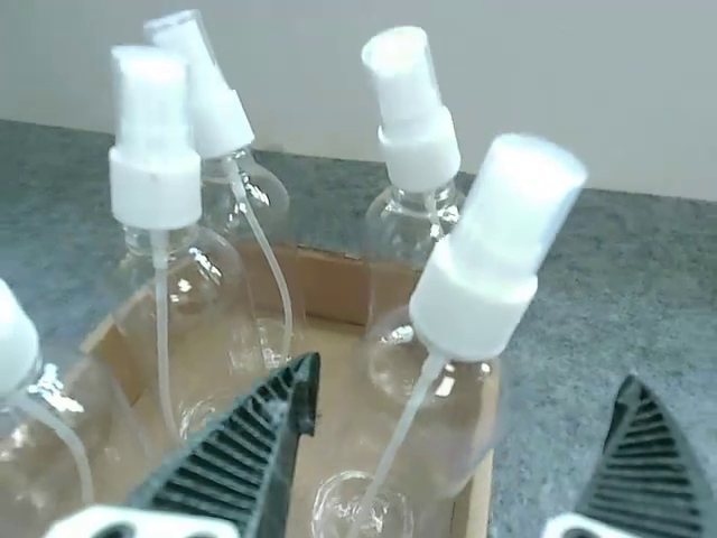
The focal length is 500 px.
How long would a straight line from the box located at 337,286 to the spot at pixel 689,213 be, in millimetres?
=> 243 mm.
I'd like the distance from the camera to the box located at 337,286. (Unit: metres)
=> 0.245 m.
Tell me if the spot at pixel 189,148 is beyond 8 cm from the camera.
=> Yes.
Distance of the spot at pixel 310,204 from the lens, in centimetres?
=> 34.0 cm.
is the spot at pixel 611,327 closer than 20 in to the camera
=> Yes.
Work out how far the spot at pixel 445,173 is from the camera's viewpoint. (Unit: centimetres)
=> 15.2 cm.
